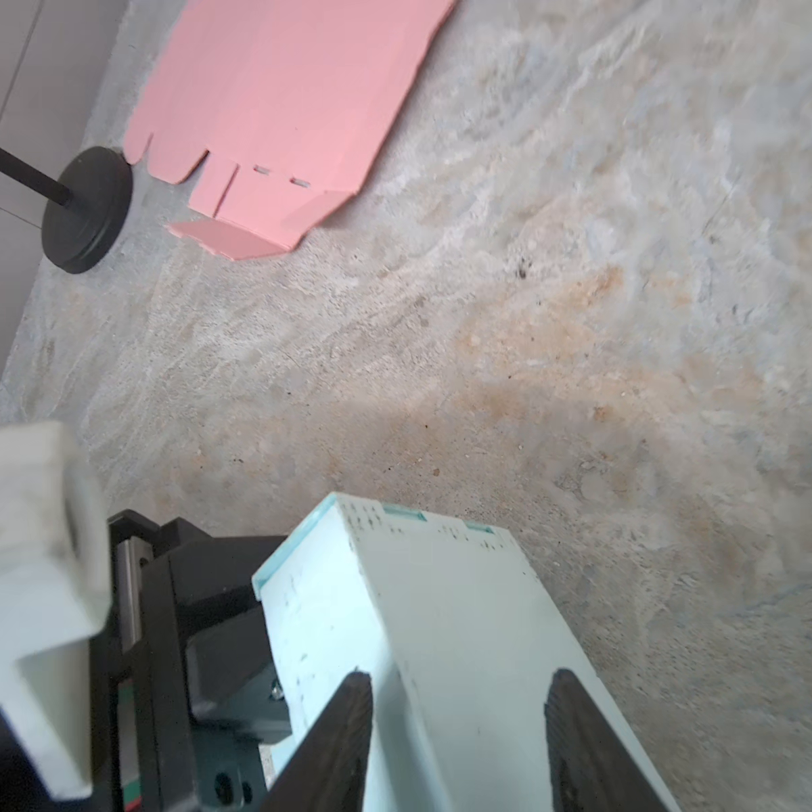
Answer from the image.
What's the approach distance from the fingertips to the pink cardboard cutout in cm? 37.0 cm
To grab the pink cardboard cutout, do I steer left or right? left
